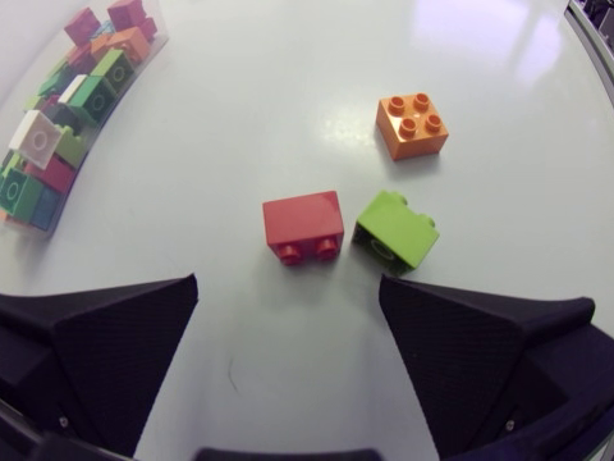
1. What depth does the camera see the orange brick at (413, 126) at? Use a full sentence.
The z-distance from the camera to the orange brick at (413, 126) is 14.0 cm.
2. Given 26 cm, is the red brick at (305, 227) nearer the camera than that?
yep
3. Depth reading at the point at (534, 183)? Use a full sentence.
From the lens, the point at (534, 183) is about 14.7 cm away.
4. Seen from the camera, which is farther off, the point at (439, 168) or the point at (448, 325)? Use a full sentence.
Seen from the camera, of the point at (439, 168) and the point at (448, 325) the further one is the point at (439, 168).
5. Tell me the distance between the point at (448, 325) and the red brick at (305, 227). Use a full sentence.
The vector from the point at (448, 325) to the red brick at (305, 227) has a length of 6.9 cm.
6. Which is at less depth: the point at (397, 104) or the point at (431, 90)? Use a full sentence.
In the depth comparison of the point at (397, 104) and the point at (431, 90), the closer one is the point at (397, 104).
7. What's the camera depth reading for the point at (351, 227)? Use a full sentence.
Measured from the camera, the point at (351, 227) is 14.9 cm away.
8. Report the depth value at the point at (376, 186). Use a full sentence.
Looking through the camera, the point at (376, 186) is about 15.4 cm away.
